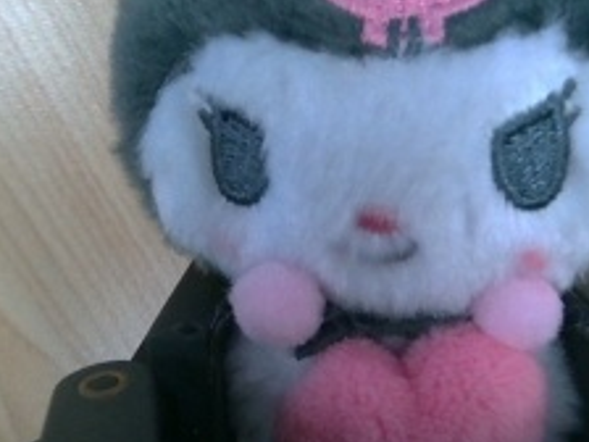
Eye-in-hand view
the small plush toy at (385, 169) to the spot at (56, 27) straight line (centimeters): 8.3
estimated depth of the small plush toy at (385, 169) (centimeters): 6.2
the spot at (393, 219) observed depth (centimeters): 6.3
distance the spot at (429, 227) to the spot at (393, 219) (centimeters): 0.4
depth reading for the spot at (561, 361) (centimeters): 7.6
the spot at (209, 238) z distance from camera (centimeters): 7.1
